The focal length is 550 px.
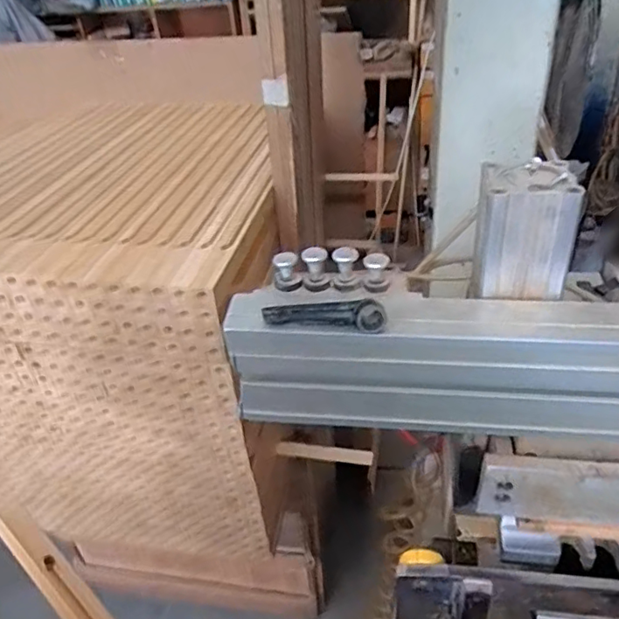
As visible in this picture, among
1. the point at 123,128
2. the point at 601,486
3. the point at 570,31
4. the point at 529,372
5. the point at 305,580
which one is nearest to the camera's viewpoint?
the point at 529,372

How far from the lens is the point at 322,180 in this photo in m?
1.095

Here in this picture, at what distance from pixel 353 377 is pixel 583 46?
78.90 inches

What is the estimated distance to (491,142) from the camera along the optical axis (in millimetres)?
706

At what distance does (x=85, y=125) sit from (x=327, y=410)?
0.957 meters

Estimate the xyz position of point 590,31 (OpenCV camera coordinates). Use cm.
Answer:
(95.2, -94.3, 184.7)

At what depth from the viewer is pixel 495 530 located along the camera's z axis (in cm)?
57.9

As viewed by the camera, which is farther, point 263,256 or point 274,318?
point 263,256

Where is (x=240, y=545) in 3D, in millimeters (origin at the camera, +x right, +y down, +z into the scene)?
(-113, 390, 906)

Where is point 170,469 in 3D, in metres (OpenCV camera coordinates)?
(-0.202, 0.232, 0.801)

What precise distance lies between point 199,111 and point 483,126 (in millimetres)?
687

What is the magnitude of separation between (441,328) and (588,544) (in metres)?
0.312

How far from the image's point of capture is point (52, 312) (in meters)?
0.641

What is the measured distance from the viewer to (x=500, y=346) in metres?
0.393

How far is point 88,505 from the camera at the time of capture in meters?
0.940

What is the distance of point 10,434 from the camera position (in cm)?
83.2

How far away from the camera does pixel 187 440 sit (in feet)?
2.420

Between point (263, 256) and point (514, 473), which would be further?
point (263, 256)

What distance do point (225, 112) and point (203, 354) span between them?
0.721m

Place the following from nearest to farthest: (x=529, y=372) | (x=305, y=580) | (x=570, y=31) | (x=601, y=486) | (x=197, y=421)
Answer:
(x=529, y=372) → (x=601, y=486) → (x=197, y=421) → (x=305, y=580) → (x=570, y=31)

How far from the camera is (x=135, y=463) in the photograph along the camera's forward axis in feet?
2.661
